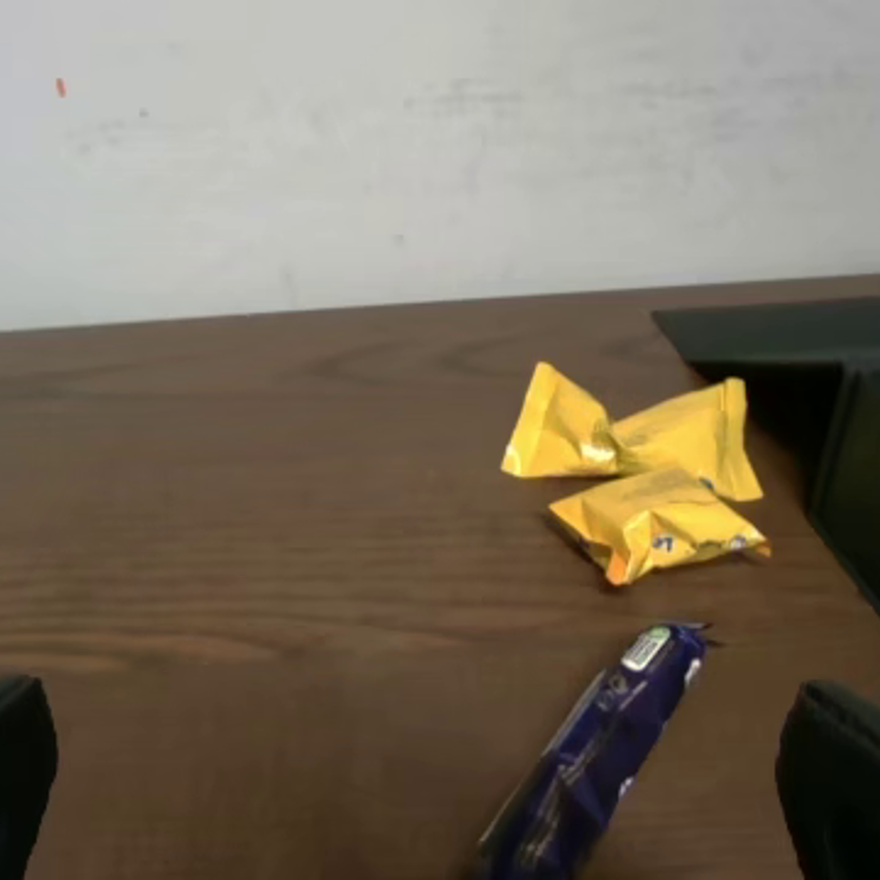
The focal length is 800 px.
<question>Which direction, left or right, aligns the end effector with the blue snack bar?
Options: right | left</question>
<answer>right</answer>
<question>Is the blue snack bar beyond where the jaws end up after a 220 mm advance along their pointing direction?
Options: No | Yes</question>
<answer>No</answer>
